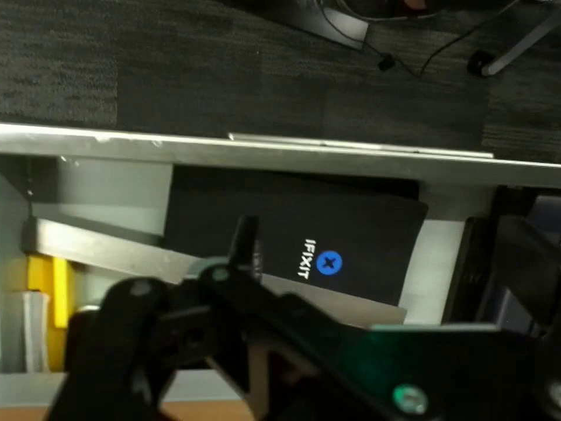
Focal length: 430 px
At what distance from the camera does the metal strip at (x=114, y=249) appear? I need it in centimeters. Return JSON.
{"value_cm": 33.7}
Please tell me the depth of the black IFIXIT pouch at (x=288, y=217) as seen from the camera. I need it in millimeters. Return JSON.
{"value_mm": 337}
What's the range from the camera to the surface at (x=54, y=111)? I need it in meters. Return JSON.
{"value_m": 1.052}
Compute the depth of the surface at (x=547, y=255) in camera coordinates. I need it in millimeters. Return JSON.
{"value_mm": 124}
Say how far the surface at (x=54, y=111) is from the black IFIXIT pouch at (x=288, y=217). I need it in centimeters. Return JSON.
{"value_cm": 93.1}
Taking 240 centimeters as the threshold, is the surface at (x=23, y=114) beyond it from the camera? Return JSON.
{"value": false}
